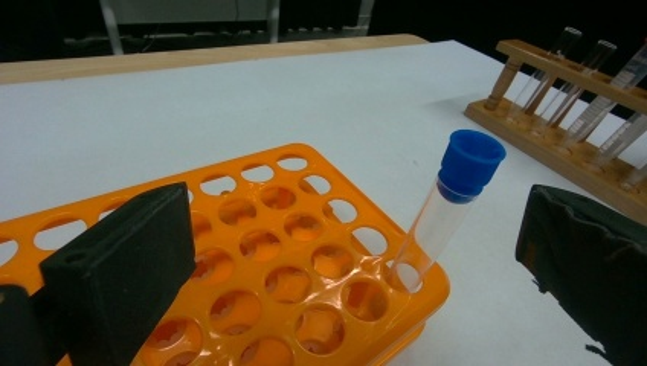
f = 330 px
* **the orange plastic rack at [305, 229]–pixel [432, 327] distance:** 9.0 centimetres
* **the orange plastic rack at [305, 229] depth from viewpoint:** 16.4 centimetres
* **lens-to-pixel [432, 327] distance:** 18.0 centimetres
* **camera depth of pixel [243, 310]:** 12.6 centimetres
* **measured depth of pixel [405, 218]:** 24.1 centimetres
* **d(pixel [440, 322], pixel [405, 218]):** 7.8 centimetres
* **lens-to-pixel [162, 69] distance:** 39.3 centimetres
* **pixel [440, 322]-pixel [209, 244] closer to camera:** Pixel [209, 244]
